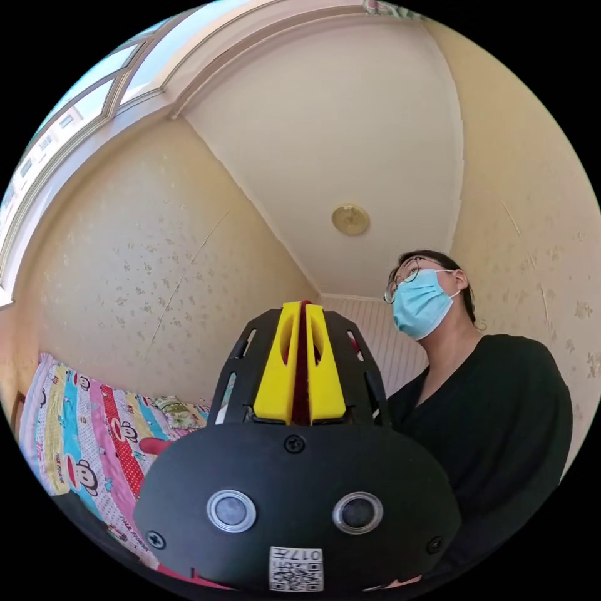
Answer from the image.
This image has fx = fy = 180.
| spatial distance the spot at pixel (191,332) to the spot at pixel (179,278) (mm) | 558 |
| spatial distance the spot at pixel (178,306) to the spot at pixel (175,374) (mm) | 683 |
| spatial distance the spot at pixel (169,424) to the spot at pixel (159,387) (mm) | 457 |
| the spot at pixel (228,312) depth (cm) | 201 |
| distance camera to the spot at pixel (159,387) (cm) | 127 |
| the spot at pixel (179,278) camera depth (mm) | 1479 |
